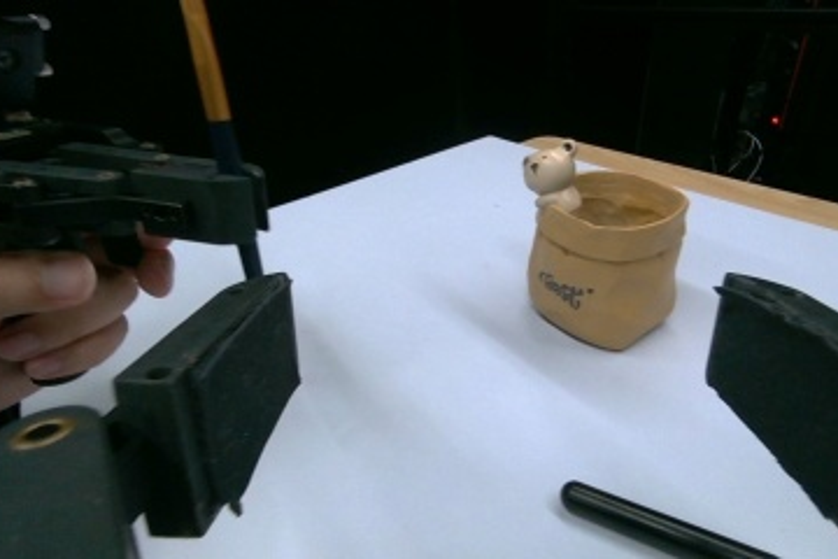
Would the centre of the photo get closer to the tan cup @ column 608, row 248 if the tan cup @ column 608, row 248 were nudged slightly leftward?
yes
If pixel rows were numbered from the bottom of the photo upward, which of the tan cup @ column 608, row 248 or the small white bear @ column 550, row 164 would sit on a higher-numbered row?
the small white bear
